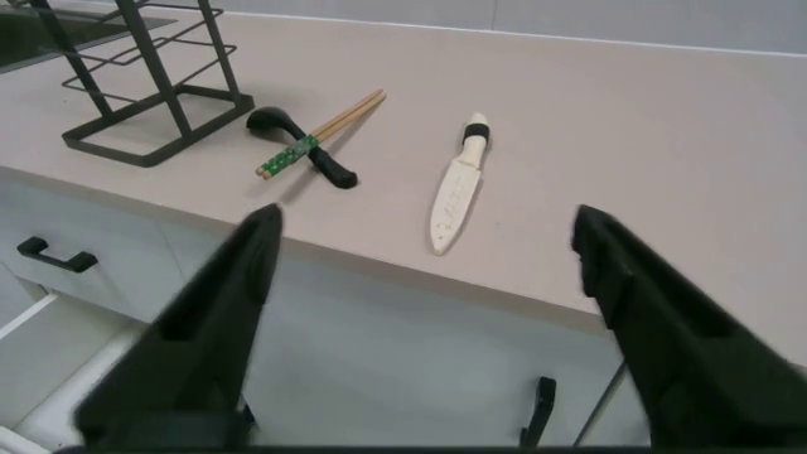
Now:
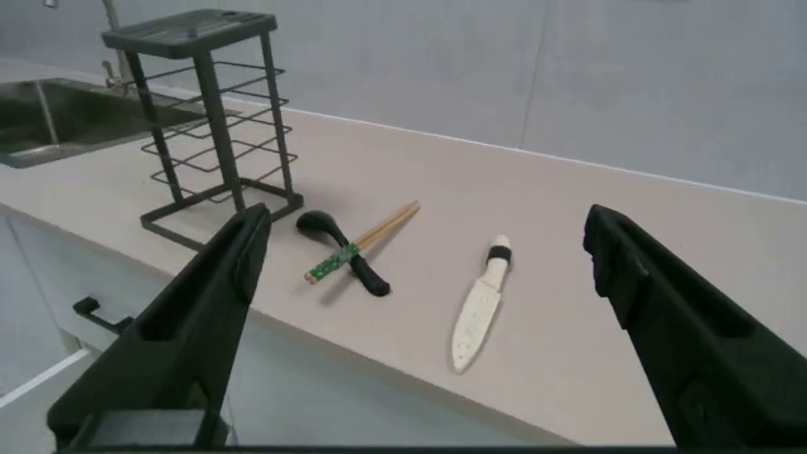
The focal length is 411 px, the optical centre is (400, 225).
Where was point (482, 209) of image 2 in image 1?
[454, 92]
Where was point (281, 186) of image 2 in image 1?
[225, 88]
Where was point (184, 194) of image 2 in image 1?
[112, 106]
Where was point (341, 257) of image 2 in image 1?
[297, 150]
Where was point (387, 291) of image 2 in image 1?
[354, 183]
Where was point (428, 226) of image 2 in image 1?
[395, 113]
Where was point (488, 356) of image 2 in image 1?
[471, 234]
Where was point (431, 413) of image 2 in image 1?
[415, 301]
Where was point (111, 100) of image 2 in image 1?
[16, 17]
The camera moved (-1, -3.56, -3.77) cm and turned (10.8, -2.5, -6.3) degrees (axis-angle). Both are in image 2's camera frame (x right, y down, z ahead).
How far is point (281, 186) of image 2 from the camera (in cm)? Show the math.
Match in image 1: (225, 88)
Lens distortion: small
With the camera's turn undone = (225, 88) rotated by (-10.8, 2.5, 6.3) degrees = (264, 155)
Disparity in y = 155 - 186 = -31 px
Pixels from centre = 155 - 225 = -70 px
Depth = (focal length * move down - pixels from centre * move ahead) / disparity = (411 * (-3.56) - (-70) * (-3.77)) / (-31) = (-1463.16 - 263.9) / (-31) = -1727.06 / (-31) = 55.7 cm
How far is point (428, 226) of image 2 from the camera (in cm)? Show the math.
Match in image 1: (395, 113)
Lens distortion: small
With the camera's turn undone = (395, 113) rotated by (-10.8, 2.5, 6.3) degrees = (421, 194)
Disparity in y = 194 - 226 = -32 px
Pixels from centre = 194 - 225 = -31 px
Depth = (focal length * move down - pixels from centre * move ahead) / disparity = (411 * (-3.56) - (-31) * (-3.77)) / (-32) = (-1463.16 - 116.87) / (-32) = -1580.03 / (-32) = 49.4 cm
